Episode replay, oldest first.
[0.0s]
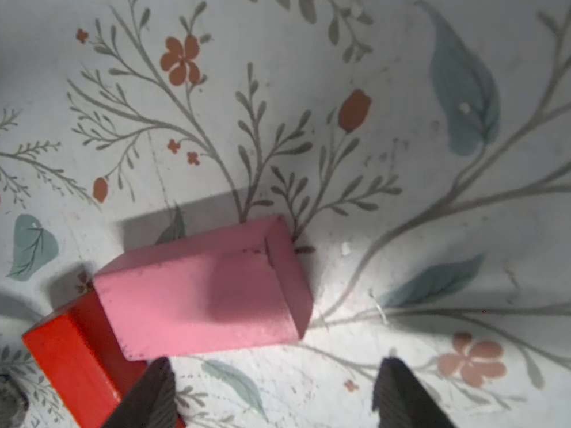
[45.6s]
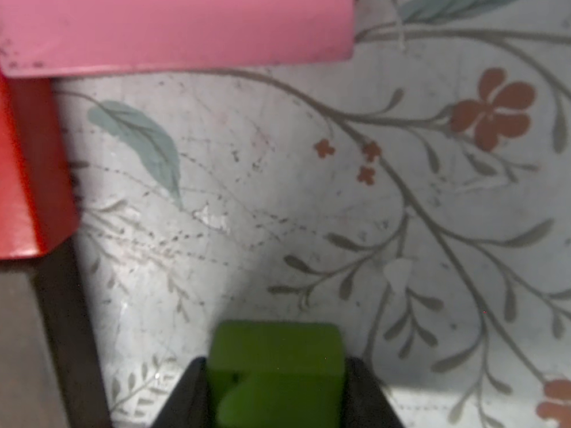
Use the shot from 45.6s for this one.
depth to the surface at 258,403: 3.5 in
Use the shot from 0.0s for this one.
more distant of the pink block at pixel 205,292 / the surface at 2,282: the surface at 2,282
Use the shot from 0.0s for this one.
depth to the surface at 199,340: 4.5 in
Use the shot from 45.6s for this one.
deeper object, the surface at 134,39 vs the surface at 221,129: the surface at 221,129
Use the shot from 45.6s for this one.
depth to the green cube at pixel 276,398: 3.4 in
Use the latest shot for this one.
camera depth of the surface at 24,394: 3.7 in
